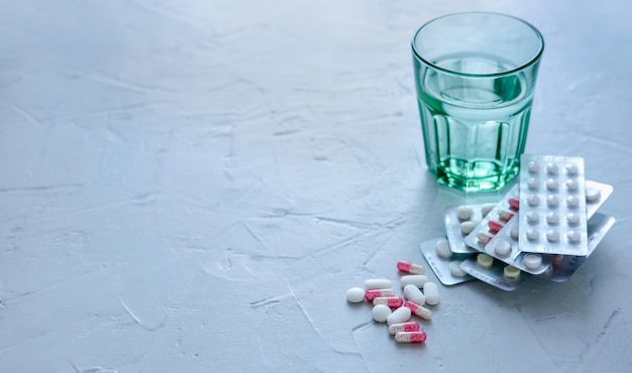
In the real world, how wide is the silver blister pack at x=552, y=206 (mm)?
The silver blister pack at x=552, y=206: about 41 millimeters.
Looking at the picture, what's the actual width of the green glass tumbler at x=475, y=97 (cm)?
About 7.4 centimeters, judging by the image.
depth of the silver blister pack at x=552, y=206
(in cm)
The camera is 75.7 centimeters from the silver blister pack at x=552, y=206.
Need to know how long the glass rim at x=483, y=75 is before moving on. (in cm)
Estimated 8.3 centimeters.
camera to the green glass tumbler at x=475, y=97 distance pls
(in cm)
The camera is 79.2 centimeters from the green glass tumbler at x=475, y=97.
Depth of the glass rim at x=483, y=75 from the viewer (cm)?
Around 73.9 centimeters.
